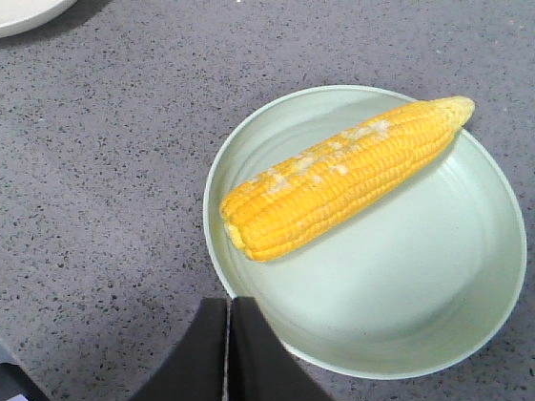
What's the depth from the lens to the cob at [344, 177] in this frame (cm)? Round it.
That's 27 cm.
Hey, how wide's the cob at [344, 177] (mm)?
I'd say 47 mm.
